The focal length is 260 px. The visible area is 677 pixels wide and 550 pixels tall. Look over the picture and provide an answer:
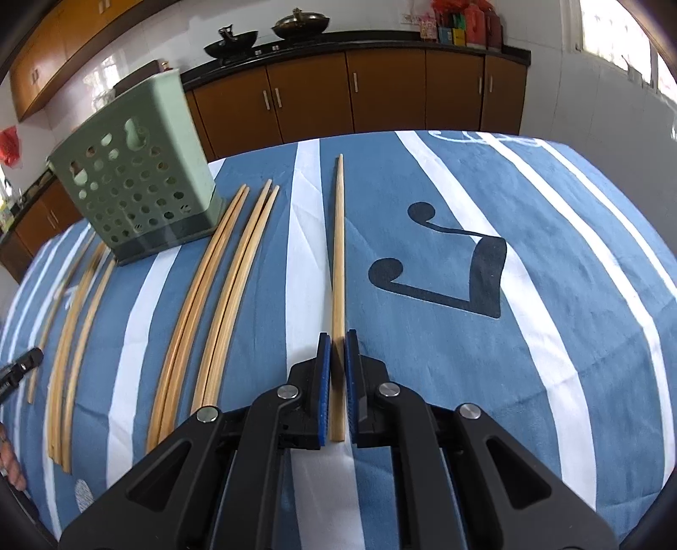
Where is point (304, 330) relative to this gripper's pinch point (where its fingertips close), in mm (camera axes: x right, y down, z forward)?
(-19, -7, 8)

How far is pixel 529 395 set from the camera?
96 millimetres

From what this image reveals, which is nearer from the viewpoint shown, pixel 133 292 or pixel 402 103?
pixel 133 292

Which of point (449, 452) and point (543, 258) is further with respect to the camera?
point (543, 258)

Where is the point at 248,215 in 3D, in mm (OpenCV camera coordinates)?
(-78, -52, 214)

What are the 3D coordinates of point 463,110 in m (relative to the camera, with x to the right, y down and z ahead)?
(0.717, -0.939, 1.152)

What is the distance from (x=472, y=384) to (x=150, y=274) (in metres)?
0.245

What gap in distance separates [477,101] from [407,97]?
44.8cm

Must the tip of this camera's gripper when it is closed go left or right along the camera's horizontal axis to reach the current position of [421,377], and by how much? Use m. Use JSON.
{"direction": "right", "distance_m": 0.038}

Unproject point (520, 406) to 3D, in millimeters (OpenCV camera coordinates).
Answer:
(90, 65, 94)

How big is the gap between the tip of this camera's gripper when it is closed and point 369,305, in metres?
0.029

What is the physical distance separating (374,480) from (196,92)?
4.720ft

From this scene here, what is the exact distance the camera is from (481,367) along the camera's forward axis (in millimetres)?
111

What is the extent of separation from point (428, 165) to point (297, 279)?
0.609 ft

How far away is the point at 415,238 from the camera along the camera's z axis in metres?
0.174

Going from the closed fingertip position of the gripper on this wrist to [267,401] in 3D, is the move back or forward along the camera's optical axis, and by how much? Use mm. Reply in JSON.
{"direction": "back", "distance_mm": 56}

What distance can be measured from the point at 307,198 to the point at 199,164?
0.327 ft

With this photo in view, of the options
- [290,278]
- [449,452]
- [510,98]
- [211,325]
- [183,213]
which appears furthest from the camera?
[510,98]

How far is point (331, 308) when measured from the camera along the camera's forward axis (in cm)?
14.5

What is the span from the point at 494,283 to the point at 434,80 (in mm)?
1407

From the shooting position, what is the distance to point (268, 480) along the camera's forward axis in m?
0.044

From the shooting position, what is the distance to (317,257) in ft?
0.563

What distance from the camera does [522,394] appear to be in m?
0.097

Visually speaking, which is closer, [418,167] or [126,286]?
[126,286]

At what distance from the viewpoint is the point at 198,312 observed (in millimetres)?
149

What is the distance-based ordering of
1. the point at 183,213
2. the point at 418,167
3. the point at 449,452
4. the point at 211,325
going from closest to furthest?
the point at 449,452 < the point at 211,325 < the point at 183,213 < the point at 418,167

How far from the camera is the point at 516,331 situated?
0.120 meters
